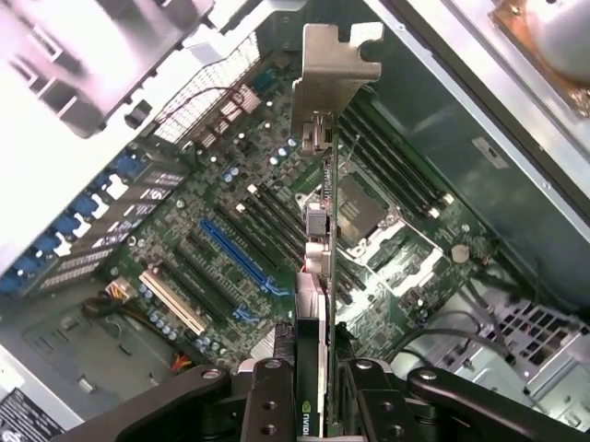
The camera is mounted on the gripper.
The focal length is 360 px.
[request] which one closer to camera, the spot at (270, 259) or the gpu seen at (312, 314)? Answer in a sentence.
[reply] The gpu seen at (312, 314) is closest.
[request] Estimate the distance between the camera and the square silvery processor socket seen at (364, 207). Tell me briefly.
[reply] Somewhere near 37.7 centimeters.
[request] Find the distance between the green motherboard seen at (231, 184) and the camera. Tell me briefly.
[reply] Estimated at 37.6 centimeters.
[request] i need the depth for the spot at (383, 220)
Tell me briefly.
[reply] 37.7 centimeters from the camera.
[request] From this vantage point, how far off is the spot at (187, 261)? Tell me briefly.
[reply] 37.3 centimeters from the camera.
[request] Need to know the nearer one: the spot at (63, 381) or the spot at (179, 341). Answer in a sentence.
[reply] Pretty sure it's the spot at (63, 381).
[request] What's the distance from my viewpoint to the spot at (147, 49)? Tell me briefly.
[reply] 38.3 centimeters or so.
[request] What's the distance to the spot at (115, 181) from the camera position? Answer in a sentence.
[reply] I'd estimate 26.8 centimeters.
